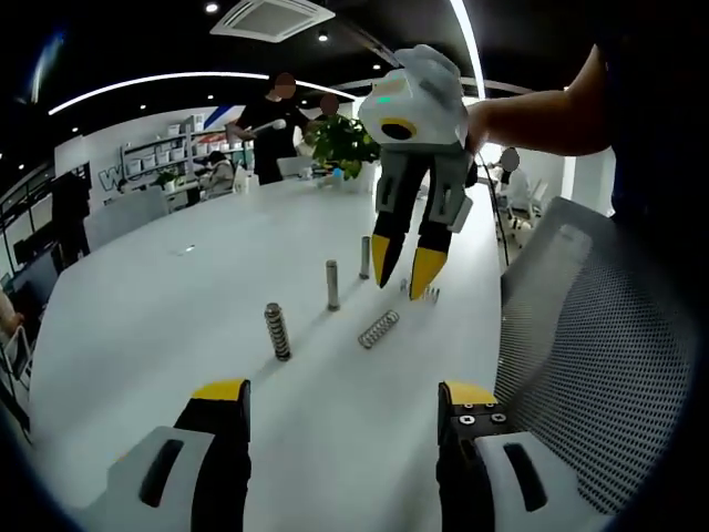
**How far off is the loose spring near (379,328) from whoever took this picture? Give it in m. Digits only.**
0.236

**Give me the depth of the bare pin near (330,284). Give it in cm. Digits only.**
25.0

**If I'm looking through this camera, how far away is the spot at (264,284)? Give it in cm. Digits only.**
31.5

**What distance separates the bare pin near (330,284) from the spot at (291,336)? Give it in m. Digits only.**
0.069

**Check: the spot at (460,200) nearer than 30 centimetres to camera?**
Yes

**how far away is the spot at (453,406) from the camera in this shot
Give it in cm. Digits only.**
8.0

